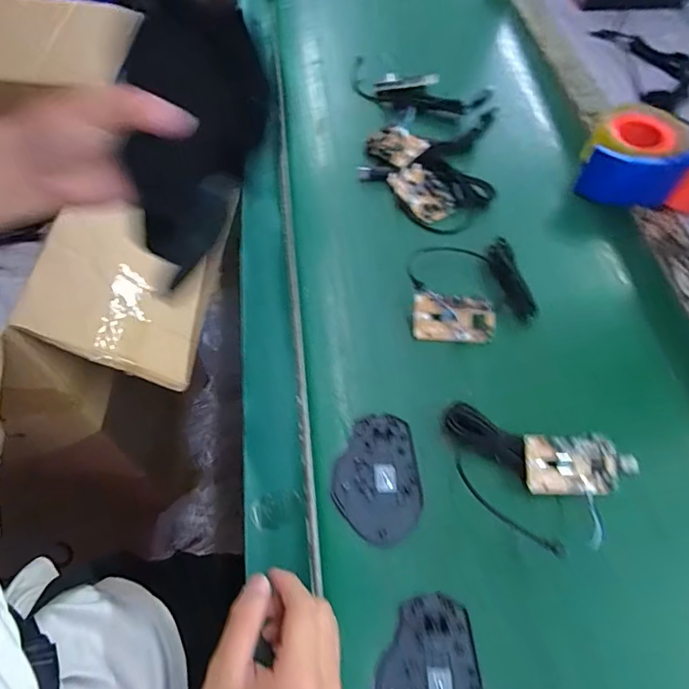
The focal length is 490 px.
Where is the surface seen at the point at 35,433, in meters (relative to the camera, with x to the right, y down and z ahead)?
(-0.389, 0.112, 0.593)

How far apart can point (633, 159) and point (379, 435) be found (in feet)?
1.466

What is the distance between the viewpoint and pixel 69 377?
1.664 feet

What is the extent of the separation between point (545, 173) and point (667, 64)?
1.042ft

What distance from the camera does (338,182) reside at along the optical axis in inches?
25.18

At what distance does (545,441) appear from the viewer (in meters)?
0.426

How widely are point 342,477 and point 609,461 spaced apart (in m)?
0.229

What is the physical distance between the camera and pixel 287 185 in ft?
2.068

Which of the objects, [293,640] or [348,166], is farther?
[348,166]

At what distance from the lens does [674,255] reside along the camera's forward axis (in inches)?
23.48

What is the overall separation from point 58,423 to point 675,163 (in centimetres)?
77.7

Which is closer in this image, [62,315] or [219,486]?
[62,315]

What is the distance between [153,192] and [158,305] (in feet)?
0.753

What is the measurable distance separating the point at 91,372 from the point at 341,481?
34.6cm

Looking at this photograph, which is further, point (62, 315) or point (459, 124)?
point (459, 124)

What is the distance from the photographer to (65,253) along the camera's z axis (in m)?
0.467

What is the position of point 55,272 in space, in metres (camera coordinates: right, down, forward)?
(-0.271, -0.067, 0.451)

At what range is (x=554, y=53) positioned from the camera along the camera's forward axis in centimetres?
80.2

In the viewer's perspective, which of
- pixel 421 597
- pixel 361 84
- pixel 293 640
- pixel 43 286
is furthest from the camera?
pixel 361 84

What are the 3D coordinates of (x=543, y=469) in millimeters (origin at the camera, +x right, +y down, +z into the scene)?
(167, 106, 420)

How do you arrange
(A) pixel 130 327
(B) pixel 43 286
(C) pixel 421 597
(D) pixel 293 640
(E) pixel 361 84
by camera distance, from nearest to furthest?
(D) pixel 293 640
(C) pixel 421 597
(B) pixel 43 286
(A) pixel 130 327
(E) pixel 361 84

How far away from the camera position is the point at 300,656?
28.1 centimetres

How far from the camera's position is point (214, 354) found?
116.5cm
